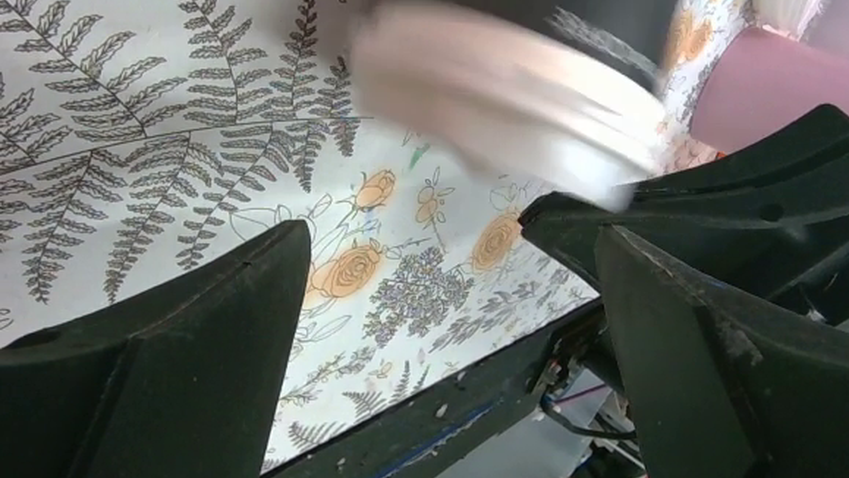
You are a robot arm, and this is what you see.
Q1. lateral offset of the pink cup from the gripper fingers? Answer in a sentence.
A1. I need to move sideways to line up with the pink cup, and the move is 23.5 cm to the right.

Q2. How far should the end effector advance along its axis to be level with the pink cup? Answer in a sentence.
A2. Measured along the approach axis, the fingertips are short of the pink cup by 24.6 cm.

